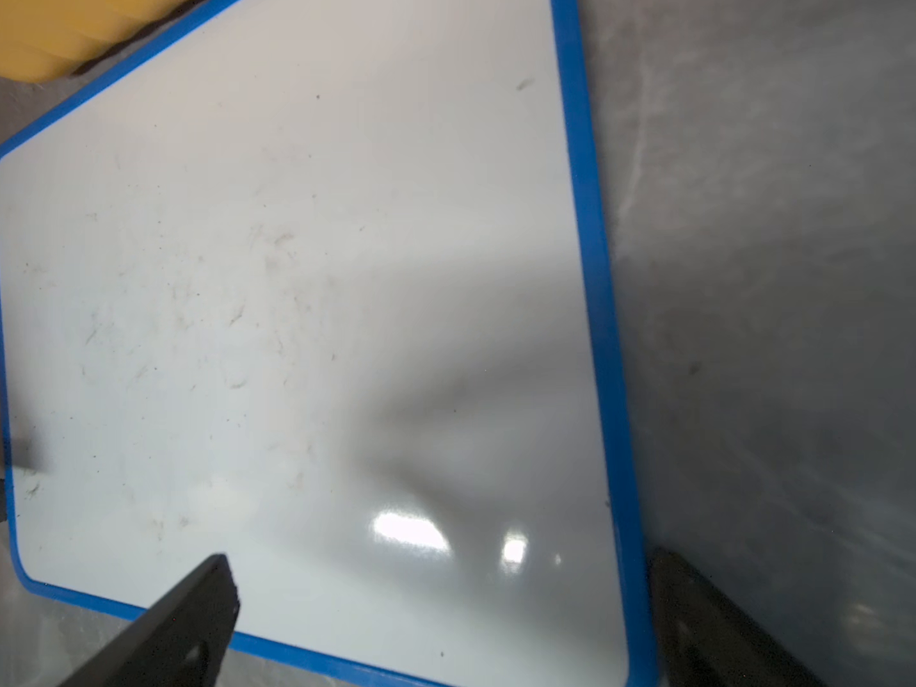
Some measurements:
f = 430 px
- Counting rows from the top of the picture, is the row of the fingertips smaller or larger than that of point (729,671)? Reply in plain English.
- The row number is smaller for the fingertips.
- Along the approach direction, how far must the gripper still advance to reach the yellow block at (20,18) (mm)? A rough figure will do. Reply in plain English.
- Ignoring sideways offset, the yellow block at (20,18) is ahead of the fingertips along the gripper's pointing direction by 120 millimetres.
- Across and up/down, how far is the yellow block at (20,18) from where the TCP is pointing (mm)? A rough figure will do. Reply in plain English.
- Centering the claw on the yellow block at (20,18) means moving it 152 millimetres left and 114 millimetres up.
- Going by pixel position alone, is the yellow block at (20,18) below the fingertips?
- No.
